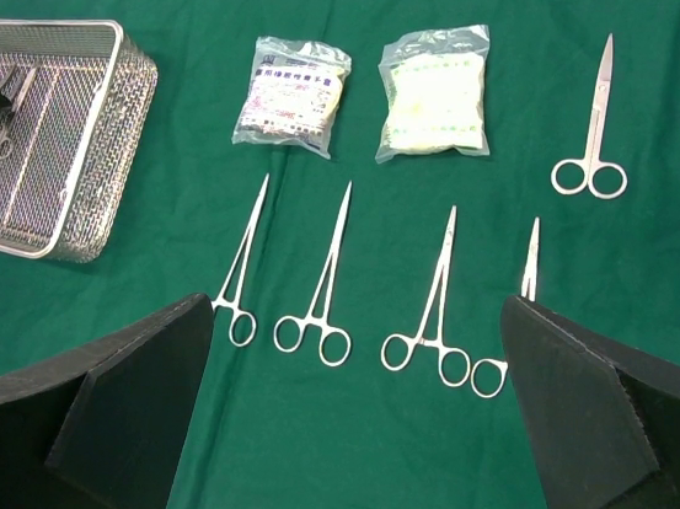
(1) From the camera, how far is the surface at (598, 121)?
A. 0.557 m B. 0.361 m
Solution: B
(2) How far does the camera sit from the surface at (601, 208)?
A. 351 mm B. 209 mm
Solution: A
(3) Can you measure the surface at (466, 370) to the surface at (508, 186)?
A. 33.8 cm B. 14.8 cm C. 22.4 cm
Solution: B
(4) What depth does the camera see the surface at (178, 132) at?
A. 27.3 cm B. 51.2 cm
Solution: B
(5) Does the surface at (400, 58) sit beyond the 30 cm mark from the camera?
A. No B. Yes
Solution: B
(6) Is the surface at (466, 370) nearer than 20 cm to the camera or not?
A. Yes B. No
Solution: B
